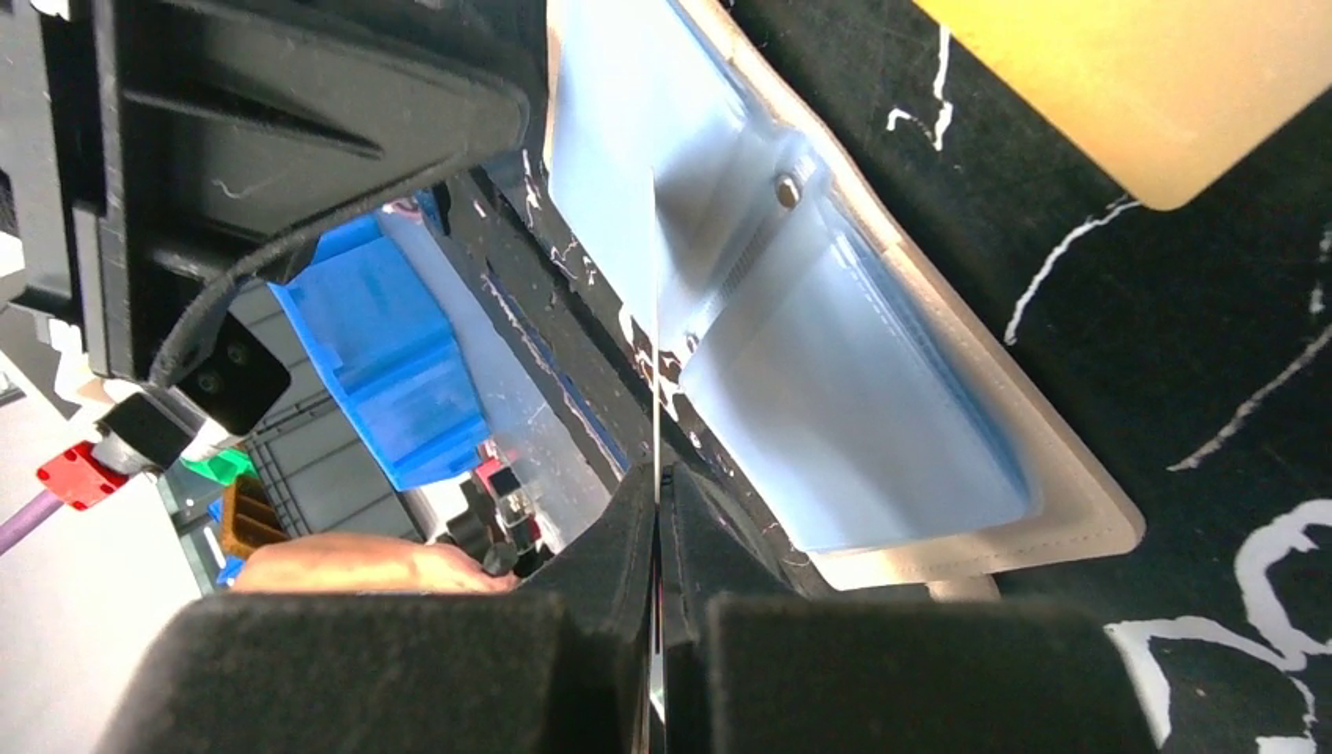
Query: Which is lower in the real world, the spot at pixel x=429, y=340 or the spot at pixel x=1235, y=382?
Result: The spot at pixel x=1235, y=382
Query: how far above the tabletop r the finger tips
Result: 4.1 centimeters
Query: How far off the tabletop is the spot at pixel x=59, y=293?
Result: 13.3 centimeters
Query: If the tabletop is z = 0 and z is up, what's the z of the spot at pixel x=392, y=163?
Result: 5.4 centimeters
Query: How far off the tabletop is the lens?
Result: 8.2 centimeters
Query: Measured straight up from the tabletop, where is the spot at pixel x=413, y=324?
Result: 2.8 centimeters
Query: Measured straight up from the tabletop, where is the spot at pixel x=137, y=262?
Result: 11.3 centimeters
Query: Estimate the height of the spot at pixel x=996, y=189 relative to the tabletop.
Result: 0.0 centimeters
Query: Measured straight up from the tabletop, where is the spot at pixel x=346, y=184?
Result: 6.5 centimeters
